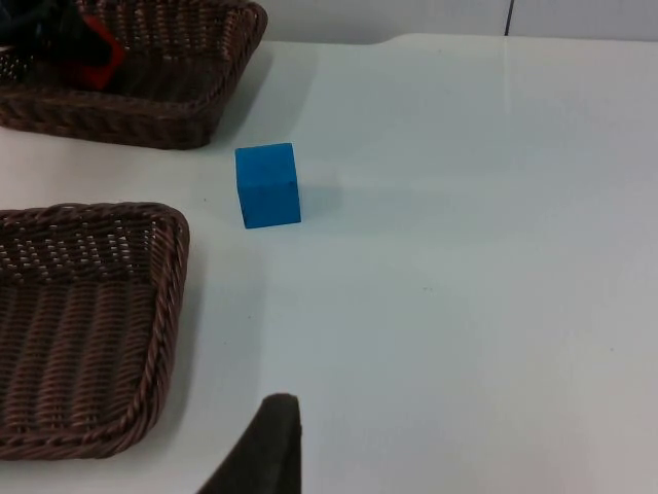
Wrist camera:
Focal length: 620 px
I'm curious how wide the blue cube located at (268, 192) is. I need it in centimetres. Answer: 4.8 cm.
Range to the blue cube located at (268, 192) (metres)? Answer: 0.506 m.
